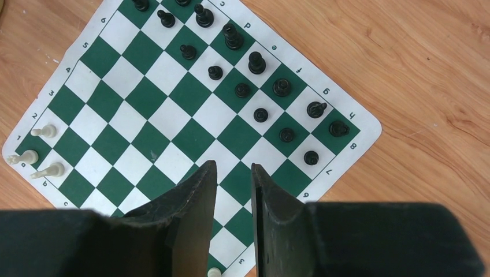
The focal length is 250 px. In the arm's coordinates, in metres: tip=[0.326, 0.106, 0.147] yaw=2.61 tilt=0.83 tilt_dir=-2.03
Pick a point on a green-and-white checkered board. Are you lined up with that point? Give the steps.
Green-and-white checkered board: at (147, 118)
Spot straight below the gripper: (248, 147)
Offset right in the picture ≈ -0.118 m
Offset up in the picture ≈ 0.034 m
Picture right, in the arm's axes = (cos(yaw), sin(yaw)) = (cos(2.61), sin(2.61)) = (-0.862, 0.507)
Picture up, in the arm's axes = (-sin(yaw), cos(yaw)) = (-0.507, -0.862)
Move = offset right × picture right + offset up × picture up = -0.118 × (-0.862, 0.507) + 0.034 × (-0.507, -0.862) = (0.084, -0.089) m
New position = tip + move = (0.326, 0.106) + (0.084, -0.089) = (0.410, 0.017) m
Length of the move = √(0.084² + (-0.089)²) = 0.122 m
Lined up (within 0.02 m)? 0.122 ≥ 0.02, so no
